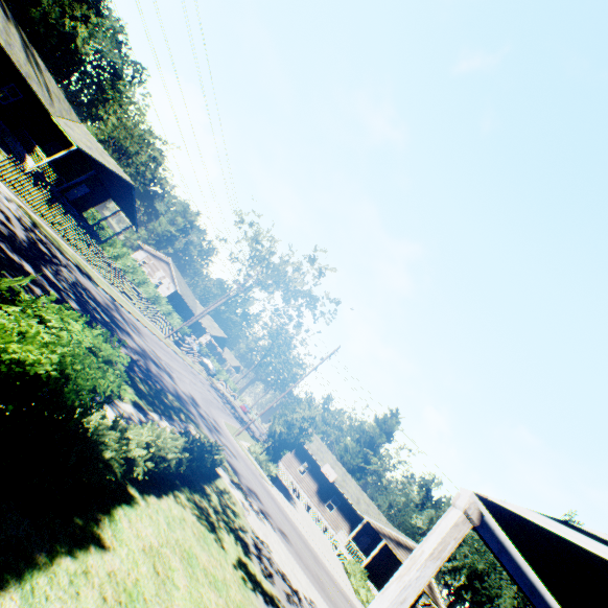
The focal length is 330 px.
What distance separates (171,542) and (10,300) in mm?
5776

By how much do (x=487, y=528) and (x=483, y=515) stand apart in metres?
0.35

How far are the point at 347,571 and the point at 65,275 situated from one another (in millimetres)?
33259

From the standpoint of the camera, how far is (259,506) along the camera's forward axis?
16.5 metres

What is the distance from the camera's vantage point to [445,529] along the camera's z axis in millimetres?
4416

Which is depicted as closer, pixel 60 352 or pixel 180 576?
pixel 60 352

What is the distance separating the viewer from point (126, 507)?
19.9 feet

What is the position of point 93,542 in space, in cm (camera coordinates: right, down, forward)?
(-293, 334, 467)

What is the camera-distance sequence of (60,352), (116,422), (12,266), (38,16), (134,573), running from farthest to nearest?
(38,16), (12,266), (116,422), (134,573), (60,352)

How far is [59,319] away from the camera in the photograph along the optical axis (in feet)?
12.6

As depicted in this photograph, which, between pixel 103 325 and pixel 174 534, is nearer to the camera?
pixel 174 534

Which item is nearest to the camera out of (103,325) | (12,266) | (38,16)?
(12,266)

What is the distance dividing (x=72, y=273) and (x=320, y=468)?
33.9m

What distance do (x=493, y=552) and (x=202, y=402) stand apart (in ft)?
74.8

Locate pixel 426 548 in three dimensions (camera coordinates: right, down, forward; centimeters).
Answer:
(164, 328, 435)

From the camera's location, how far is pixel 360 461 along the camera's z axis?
1987 inches

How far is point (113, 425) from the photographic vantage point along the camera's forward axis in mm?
5819

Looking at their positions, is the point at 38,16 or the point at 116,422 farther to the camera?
the point at 38,16

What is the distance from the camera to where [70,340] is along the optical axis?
11.4 feet

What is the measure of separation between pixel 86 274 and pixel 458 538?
21317 millimetres

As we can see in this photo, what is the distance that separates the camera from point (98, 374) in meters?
4.05

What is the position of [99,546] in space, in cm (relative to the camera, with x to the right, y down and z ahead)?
(-288, 344, 472)

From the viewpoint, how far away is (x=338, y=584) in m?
21.2
